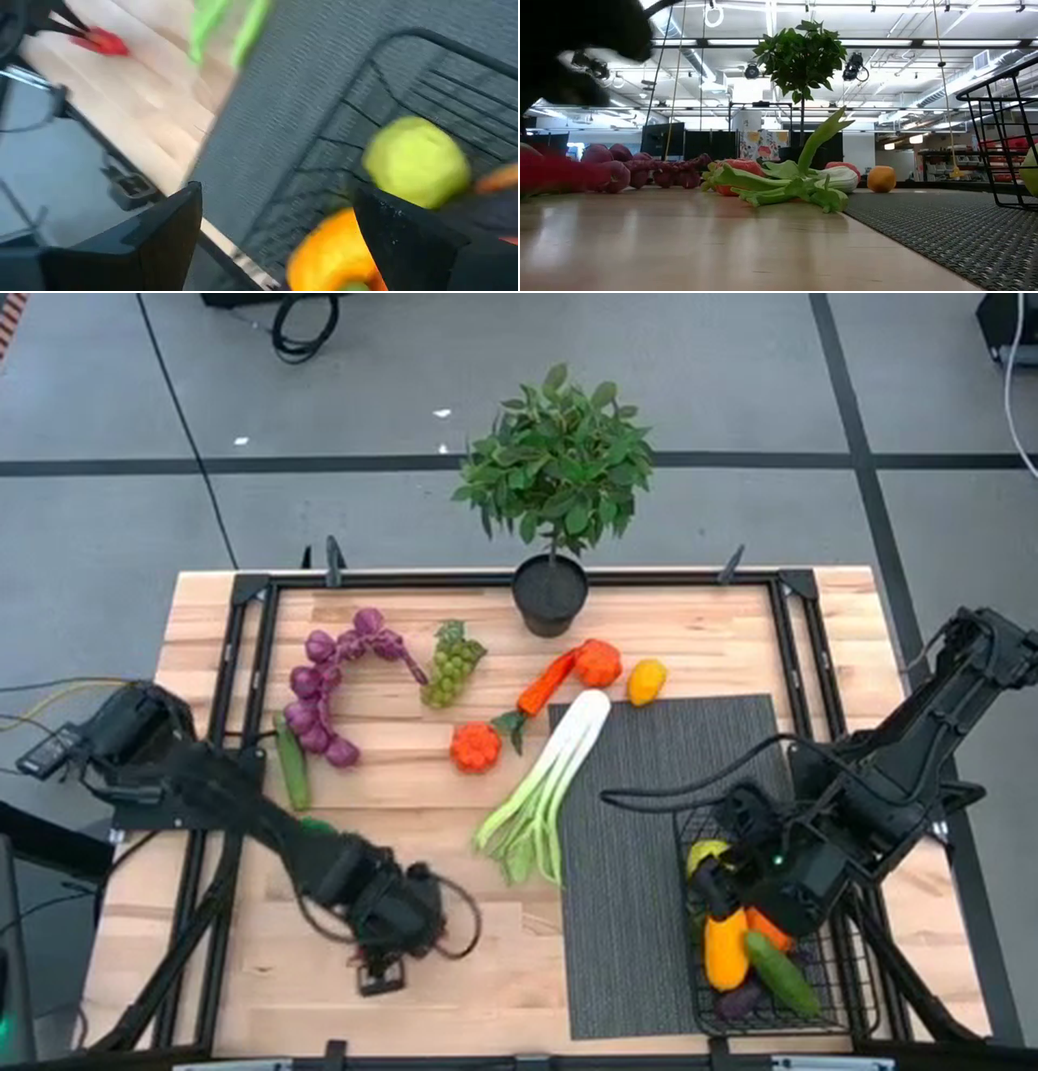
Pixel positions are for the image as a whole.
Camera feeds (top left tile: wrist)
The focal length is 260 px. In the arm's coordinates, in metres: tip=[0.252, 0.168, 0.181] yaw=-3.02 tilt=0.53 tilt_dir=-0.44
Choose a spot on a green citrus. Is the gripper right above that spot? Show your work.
Green citrus: at (417, 162)
Where the gripper would land: (347, 151)
Offset right in the image: about 0.060 m
Offset up in the image: about 0.001 m
Image right, in the arm's axes = (cos(yaw), sin(yaw)) = (cos(-3.02), sin(-3.02)) = (-0.993, -0.121)
Image up, in the arm's axes = (-sin(yaw), cos(yaw)) = (0.121, -0.993)
Move = offset right * image right + offset up * image up = 0.060 * (-0.993, -0.121) + 0.001 * (0.121, -0.993) = (-0.059, -0.008) m
Goal = tip + move = (0.252, 0.168) + (-0.059, -0.008) = (0.193, 0.160) m
Distance to move = sqrt((-0.059)^2 + (-0.008)^2) = 0.060 m
Lined up (within 0.02 m)? 0.060 >= 0.02, so no
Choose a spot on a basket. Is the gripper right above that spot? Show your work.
Basket: at (453, 80)
Where the gripper would land: (347, 151)
Offset right in the image: about 0.091 m
Offset up in the image: about 0.069 m
Image right, in the arm's axes = (cos(yaw), sin(yaw)) = (cos(-3.02), sin(-3.02)) = (-0.993, -0.121)
Image up, in the arm's axes = (-sin(yaw), cos(yaw)) = (0.121, -0.993)
Move = offset right * image right + offset up * image up = 0.091 * (-0.993, -0.121) + 0.069 * (0.121, -0.993) = (-0.082, -0.080) m
Goal = tip + move = (0.252, 0.168) + (-0.082, -0.080) = (0.170, 0.088) m
Distance to move = sqrt((-0.082)^2 + (-0.080)^2) = 0.115 m
Lined up (within 0.02 m)? 0.115 >= 0.02, so no
